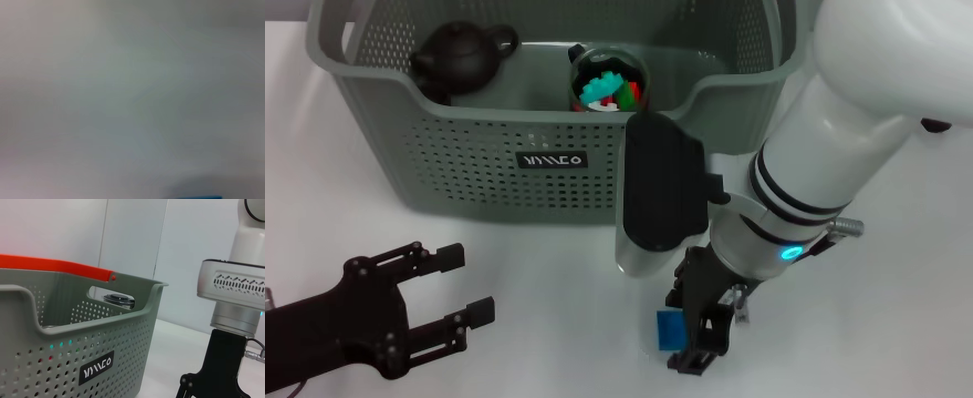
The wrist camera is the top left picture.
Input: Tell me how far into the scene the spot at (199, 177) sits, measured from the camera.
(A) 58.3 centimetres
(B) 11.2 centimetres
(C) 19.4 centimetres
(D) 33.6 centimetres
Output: C
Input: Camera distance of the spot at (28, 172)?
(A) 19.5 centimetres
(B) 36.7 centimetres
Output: A
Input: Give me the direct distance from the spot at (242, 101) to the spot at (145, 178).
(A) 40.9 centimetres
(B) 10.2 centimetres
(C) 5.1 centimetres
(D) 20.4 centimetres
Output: B
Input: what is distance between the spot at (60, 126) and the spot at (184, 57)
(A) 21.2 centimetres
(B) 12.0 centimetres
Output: B
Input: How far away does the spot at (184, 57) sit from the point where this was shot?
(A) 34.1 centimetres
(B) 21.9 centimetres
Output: B
